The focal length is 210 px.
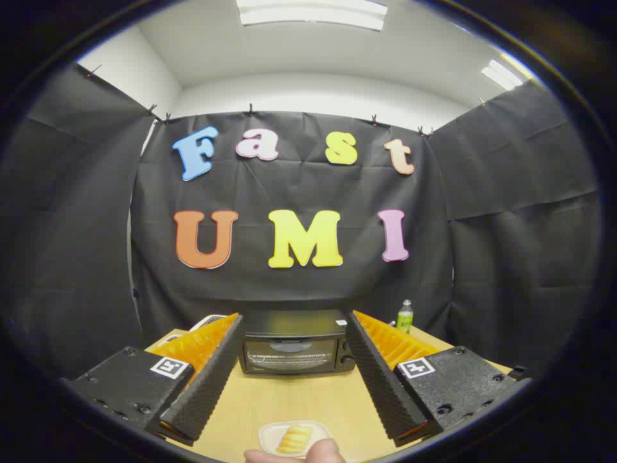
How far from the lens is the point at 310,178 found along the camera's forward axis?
1010mm

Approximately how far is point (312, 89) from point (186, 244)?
1501 millimetres

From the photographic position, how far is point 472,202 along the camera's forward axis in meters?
0.891

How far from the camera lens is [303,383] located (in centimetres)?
42.5

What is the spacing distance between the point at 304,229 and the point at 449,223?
904 mm

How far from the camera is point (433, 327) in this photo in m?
0.921

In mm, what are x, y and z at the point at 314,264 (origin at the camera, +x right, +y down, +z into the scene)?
(28, 169, 914)

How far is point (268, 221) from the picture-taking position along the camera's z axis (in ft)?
3.034

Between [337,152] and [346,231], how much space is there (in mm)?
513

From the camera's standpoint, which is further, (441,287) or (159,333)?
(441,287)

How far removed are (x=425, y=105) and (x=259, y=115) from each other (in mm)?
1642

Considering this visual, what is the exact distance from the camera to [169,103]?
91.9 cm

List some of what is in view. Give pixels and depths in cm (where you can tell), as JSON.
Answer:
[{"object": "black toaster oven", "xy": [296, 343], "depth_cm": 45.9}, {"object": "wooden table", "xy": [292, 402]}, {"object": "small green bottle", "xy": [405, 316], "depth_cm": 64.9}, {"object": "small pale tray", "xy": [294, 436]}]

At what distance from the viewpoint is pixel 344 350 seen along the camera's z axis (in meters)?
0.455

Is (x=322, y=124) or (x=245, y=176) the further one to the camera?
(x=322, y=124)

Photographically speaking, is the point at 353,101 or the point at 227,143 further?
the point at 353,101

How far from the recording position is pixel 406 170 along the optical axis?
1.112 metres

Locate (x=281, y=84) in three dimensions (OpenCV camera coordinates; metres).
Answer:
(-0.189, -1.304, 1.180)
